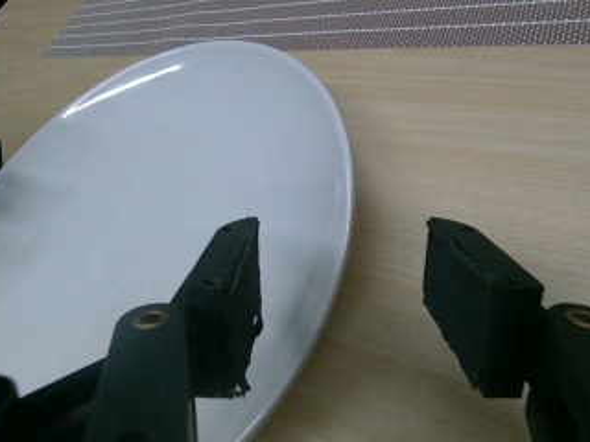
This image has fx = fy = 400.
* **depth order the point at x=378, y=144 vs the point at x=432, y=280 - farther:** The point at x=378, y=144.
* **depth reading for the point at x=179, y=162:** 19.1 centimeters.
* **farther one between the point at x=292, y=96 and the point at x=421, y=279:** The point at x=292, y=96.
